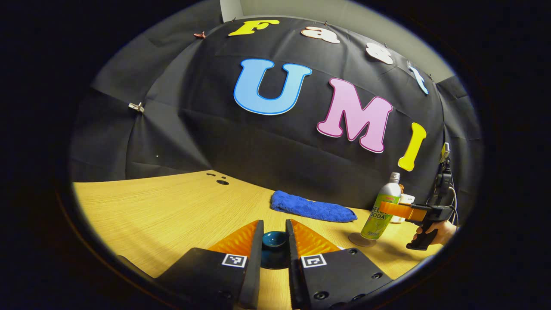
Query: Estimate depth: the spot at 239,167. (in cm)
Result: 62.6 cm.
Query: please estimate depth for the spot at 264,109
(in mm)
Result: 557 mm.
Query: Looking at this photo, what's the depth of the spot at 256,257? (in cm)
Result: 7.0 cm.
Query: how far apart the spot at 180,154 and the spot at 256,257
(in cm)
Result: 71.2 cm.
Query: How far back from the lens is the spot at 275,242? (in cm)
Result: 10.9 cm.
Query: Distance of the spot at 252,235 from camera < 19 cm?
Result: Yep.
